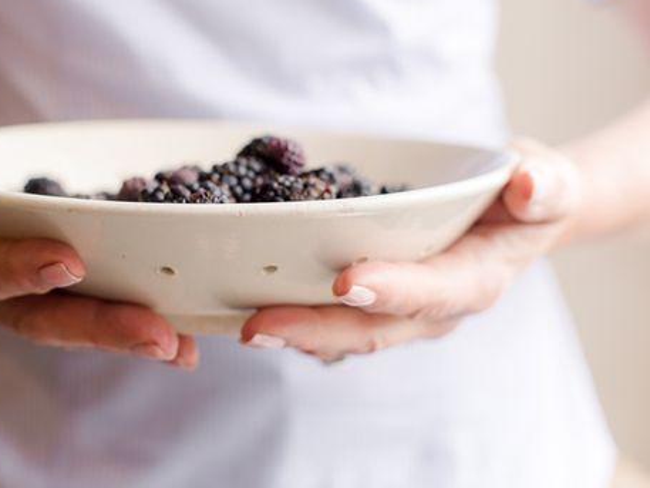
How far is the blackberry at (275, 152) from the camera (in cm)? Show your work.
Endpoints: (247, 142), (305, 166)
True size ≈ 2.3 cm
Size in the image = √((305 − 247)² + (166 − 142)²) = 63 px
Focal length ≈ 1910 px
Distance from the camera = focal length × true size ÷ size in the image = 1910 × 2.3 ÷ 63 = 69.7 cm
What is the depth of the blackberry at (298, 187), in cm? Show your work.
Endpoints: (254, 190), (332, 186)
True size ≈ 2.8 cm
Size in the image = √((332 − 254)² + (190 − 186)²) = 78 px
Distance from the camera = focal length × true size ÷ size in the image = 1910 × 2.8 ÷ 78 = 68.6 cm
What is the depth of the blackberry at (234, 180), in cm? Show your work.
Endpoints: (199, 176), (269, 176)
True size ≈ 2.6 cm
Size in the image = 269 − 199 = 70 px
Distance from the camera = focal length × true size ÷ size in the image = 1910 × 2.6 ÷ 70 = 70.9 cm
